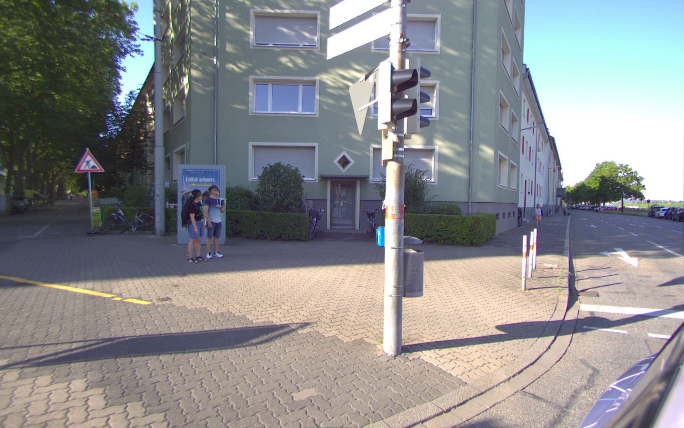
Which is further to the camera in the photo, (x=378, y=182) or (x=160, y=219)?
(x=378, y=182)

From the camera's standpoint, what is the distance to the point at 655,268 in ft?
29.0

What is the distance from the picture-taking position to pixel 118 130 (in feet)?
59.3

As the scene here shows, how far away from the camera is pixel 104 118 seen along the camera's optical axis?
19.4 m

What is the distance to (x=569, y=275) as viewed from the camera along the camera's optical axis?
796 centimetres

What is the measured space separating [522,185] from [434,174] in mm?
15810

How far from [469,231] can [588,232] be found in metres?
12.3

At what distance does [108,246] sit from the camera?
9893 mm

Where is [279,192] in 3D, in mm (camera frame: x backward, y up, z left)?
(-13085, 617, 2134)

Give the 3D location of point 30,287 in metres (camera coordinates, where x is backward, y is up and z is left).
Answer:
(-5.62, -1.19, 4.87)

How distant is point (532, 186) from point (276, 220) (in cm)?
3005

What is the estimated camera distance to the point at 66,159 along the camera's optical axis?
20.0 m

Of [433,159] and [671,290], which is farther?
[433,159]

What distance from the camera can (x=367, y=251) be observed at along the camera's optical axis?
34.9 ft

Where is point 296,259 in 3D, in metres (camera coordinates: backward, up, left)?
(-8.72, -1.18, 1.02)

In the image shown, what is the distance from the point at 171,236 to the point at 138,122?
10.4m

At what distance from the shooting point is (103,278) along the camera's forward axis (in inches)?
247

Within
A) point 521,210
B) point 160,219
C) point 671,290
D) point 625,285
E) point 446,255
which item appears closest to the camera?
point 671,290

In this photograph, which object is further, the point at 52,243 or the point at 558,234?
the point at 558,234

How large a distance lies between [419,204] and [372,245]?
10.2 ft

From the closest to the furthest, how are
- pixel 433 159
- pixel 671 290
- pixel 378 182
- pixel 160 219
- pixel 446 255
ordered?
pixel 671 290 < pixel 446 255 < pixel 160 219 < pixel 378 182 < pixel 433 159

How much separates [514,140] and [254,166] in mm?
15600

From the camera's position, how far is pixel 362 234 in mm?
14941
